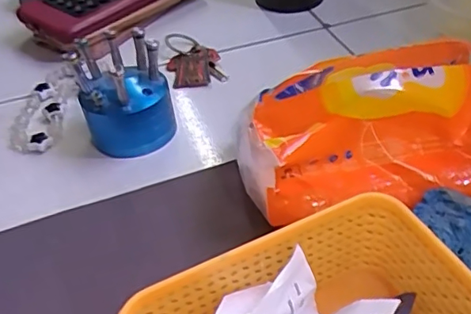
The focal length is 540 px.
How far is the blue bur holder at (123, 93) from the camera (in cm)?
36.7
